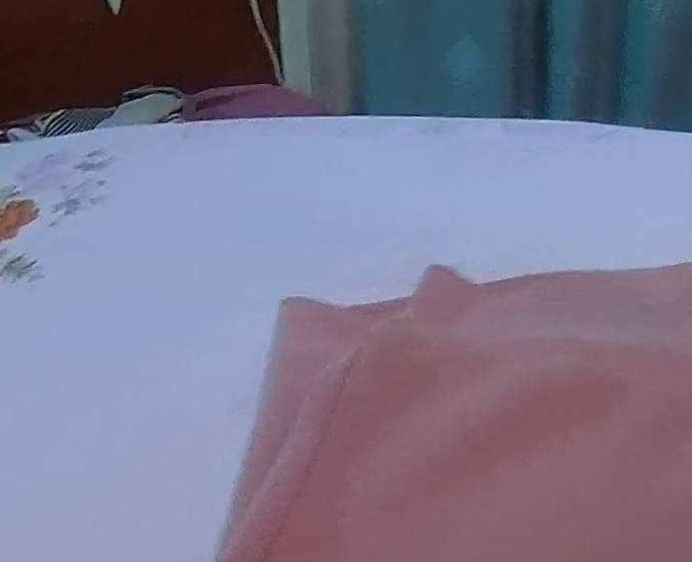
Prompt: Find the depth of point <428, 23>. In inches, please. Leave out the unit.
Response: 48.3

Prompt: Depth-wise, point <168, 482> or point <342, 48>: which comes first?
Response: point <168, 482>

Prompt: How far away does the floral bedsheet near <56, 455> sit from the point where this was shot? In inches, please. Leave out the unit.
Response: 9.7

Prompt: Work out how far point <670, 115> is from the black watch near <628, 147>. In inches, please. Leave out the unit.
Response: no black watch visible

